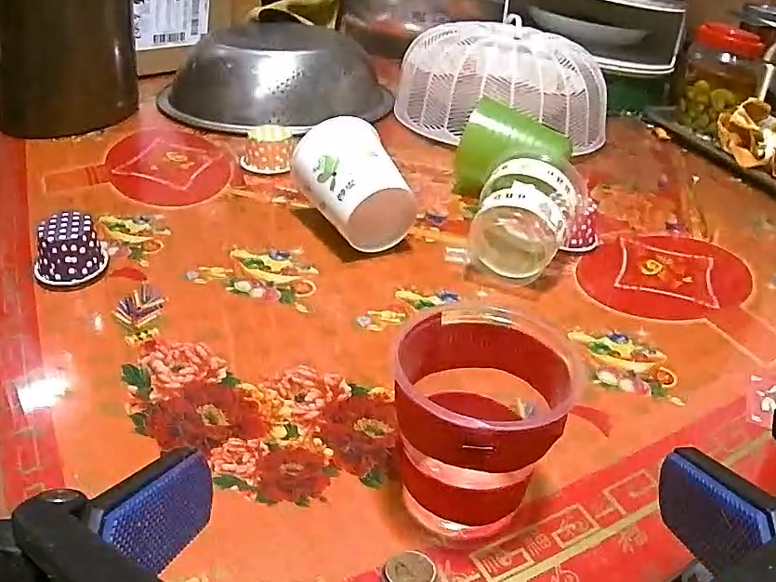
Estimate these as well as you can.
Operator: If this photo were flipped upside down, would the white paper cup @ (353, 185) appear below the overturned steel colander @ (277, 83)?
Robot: no
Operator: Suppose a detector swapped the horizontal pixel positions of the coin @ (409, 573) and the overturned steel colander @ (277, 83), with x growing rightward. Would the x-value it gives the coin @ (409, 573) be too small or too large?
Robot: too small
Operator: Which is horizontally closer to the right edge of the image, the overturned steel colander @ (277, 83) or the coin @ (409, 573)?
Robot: the coin
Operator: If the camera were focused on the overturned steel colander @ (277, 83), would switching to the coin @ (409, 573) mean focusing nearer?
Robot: yes
